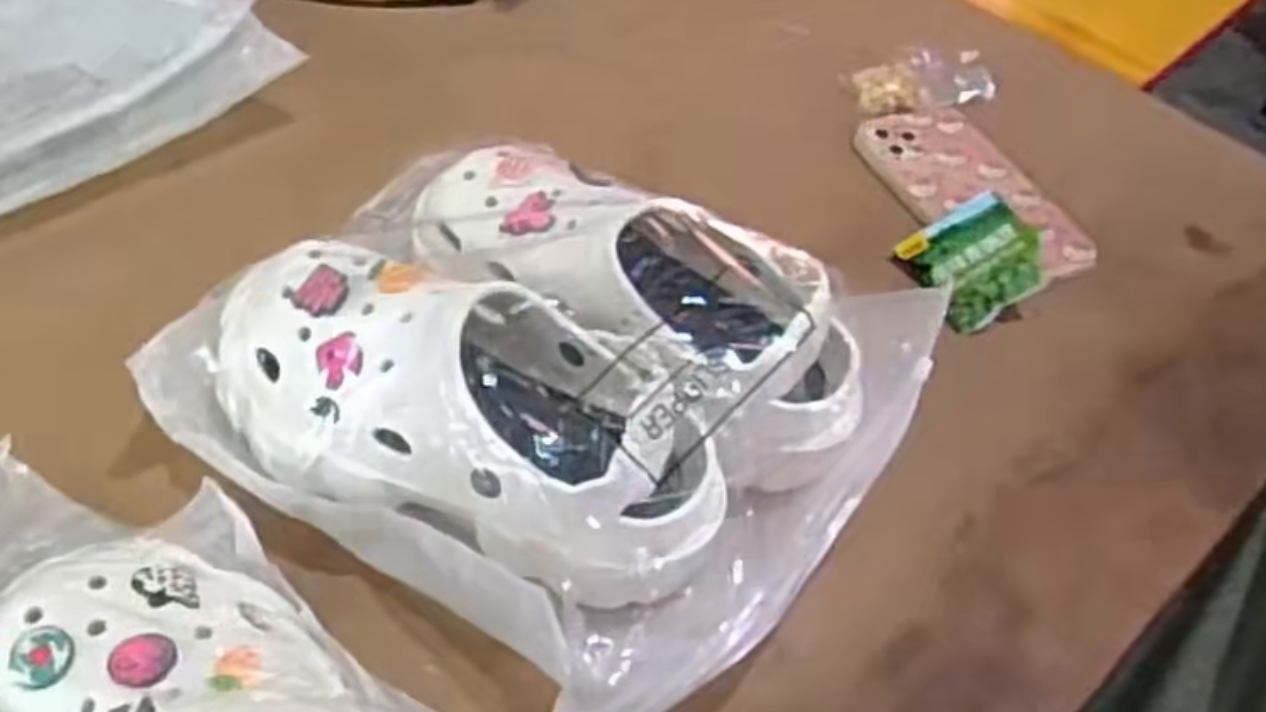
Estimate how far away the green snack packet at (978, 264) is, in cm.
66.6
